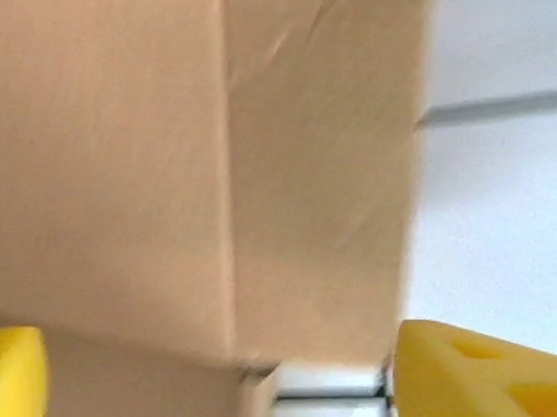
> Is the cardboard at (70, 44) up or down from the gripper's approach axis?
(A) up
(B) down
A
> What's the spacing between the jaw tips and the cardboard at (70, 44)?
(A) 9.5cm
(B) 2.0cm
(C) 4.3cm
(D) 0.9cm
A
